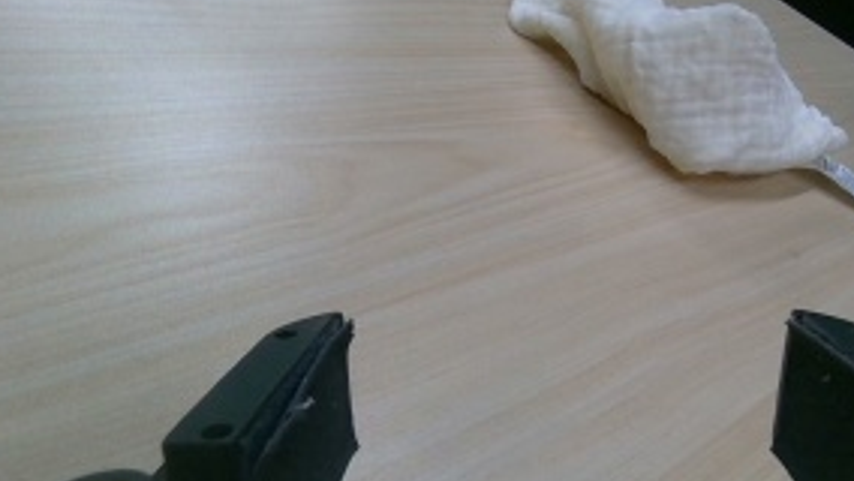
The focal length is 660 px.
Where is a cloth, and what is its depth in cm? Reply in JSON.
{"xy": [672, 58], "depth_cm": 29.2}
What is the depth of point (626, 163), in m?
0.30
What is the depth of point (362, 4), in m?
0.32
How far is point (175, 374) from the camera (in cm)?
15.9
